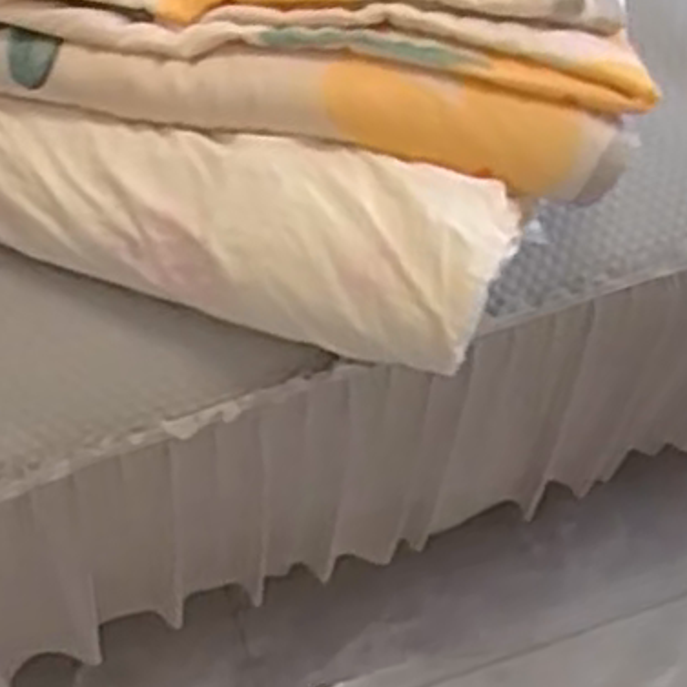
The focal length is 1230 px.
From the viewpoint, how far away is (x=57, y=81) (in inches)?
30.68

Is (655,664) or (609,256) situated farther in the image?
(655,664)

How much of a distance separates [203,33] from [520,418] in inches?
17.23

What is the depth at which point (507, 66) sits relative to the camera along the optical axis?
79.3 cm

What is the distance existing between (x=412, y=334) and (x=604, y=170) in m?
0.170

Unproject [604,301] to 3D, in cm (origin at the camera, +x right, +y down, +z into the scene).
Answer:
(19.2, -3.2, 93.5)

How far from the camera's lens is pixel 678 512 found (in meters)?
1.400

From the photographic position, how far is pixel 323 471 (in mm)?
991

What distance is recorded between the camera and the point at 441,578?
1.309m

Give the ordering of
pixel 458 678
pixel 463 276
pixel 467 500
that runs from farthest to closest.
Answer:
pixel 458 678
pixel 467 500
pixel 463 276

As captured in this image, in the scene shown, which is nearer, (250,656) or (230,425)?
(230,425)

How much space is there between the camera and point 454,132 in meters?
0.794

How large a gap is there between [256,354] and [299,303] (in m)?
0.073

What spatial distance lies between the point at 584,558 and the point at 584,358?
1.397 feet

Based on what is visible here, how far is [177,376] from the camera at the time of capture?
2.715 ft

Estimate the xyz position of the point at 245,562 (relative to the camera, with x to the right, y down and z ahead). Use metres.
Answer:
(-0.088, 0.191, 1.088)

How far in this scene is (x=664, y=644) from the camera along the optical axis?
1.328m

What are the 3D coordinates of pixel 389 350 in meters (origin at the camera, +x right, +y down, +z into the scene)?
(0.029, 0.004, 0.804)

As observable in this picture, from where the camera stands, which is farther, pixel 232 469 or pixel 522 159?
pixel 232 469

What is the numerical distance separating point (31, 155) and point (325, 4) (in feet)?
0.712

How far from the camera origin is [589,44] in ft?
2.620

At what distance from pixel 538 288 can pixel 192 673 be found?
596 millimetres

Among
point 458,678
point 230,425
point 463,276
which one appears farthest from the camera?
point 458,678
